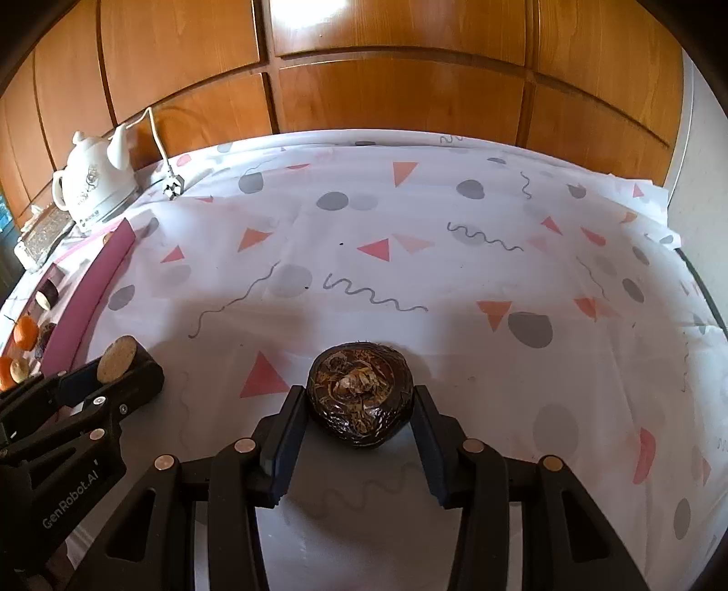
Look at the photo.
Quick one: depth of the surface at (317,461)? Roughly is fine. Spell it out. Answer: eleven centimetres
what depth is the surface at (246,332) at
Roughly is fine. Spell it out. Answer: fifteen centimetres
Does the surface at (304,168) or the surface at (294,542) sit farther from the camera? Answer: the surface at (304,168)
